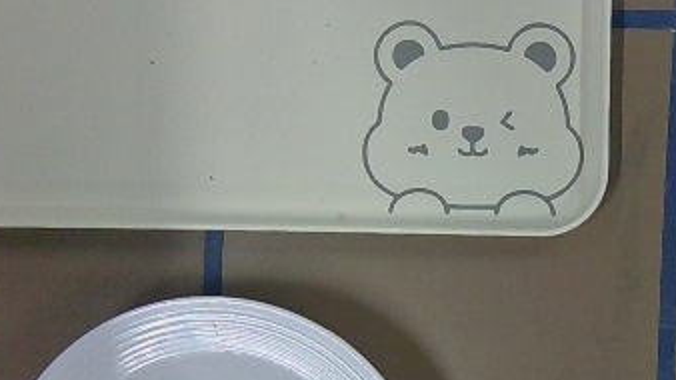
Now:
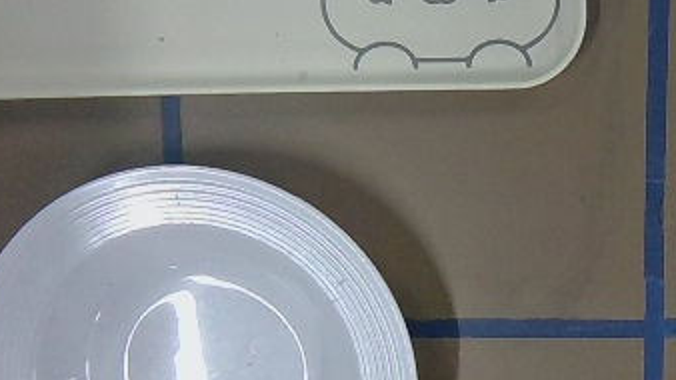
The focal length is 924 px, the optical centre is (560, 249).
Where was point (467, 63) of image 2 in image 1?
[495, 210]
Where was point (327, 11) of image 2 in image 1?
[367, 158]
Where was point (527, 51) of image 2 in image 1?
[551, 201]
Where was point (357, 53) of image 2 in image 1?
[392, 197]
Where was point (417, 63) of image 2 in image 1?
[448, 208]
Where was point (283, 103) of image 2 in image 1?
[321, 241]
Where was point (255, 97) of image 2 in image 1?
[295, 234]
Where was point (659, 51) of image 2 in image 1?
[674, 206]
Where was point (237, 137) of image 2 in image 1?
[275, 271]
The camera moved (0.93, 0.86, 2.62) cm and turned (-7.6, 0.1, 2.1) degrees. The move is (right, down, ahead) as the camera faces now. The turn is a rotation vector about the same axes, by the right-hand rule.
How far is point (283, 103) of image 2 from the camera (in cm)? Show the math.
Match in image 1: (321, 241)
Lens distortion: small
With the camera's turn undone = (321, 241) rotated by (7.6, -0.1, -2.1) degrees = (315, 126)
Shift in x = 315 - 283 = 32 px
Pixels from centre = 315 - 560 = -245 px
Depth = (focal length * move right - pixels from centre * move ahead) / shift = (924 * 0.93 - (-245) * 2.62) / 32 = (859.32 - (-641.9)) / 32 = 1501.22 / 32 = 46.9 cm
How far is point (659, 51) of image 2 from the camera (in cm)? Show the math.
Match in image 1: (674, 206)
Lens distortion: small
With the camera's turn undone = (674, 206) rotated by (7.6, -0.1, -2.1) degrees = (670, 78)
Shift in y = 78 - 51 = 27 px
Pixels from centre = 78 - 249 = -171 px
Depth = (focal length * move down - pixels from centre * move ahead) / shift = (924 * 0.86 - (-171) * 2.62) / 27 = (794.64 - (-448.02)) / 27 = 1242.66 / 27 = 46.0 cm
